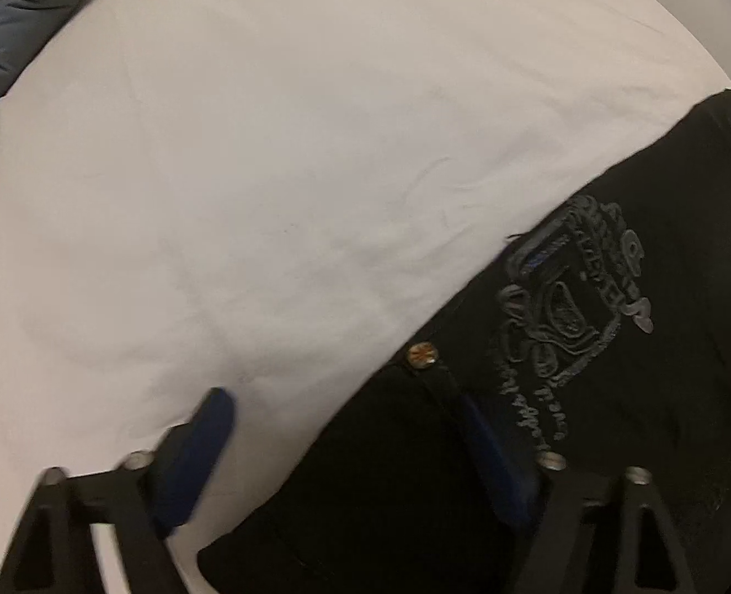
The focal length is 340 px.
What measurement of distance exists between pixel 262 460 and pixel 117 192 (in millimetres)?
136

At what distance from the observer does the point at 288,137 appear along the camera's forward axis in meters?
0.133

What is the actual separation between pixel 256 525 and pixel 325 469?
1.42 inches

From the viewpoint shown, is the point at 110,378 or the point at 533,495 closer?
the point at 533,495

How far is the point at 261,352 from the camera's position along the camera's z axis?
114 mm

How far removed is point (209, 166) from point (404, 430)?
13.1cm

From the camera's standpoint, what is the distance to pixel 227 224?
123 mm

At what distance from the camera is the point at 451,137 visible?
13.7cm

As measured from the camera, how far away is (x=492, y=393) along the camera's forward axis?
0.112 metres

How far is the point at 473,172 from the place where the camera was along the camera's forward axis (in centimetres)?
13.4

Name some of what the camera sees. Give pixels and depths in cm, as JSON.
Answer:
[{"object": "pants", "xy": [591, 359], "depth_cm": 11.7}, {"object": "metal button", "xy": [422, 353], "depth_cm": 11.6}]

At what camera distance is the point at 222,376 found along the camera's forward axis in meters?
0.112

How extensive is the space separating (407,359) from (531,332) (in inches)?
1.96

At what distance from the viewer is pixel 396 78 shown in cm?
14.4

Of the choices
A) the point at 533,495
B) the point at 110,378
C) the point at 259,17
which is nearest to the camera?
the point at 533,495

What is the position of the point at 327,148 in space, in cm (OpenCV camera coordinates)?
(-1.5, -6.2, 13.3)

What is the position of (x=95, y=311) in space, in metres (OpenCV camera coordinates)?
(-0.116, 0.006, 0.113)

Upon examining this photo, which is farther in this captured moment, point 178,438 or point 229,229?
point 229,229
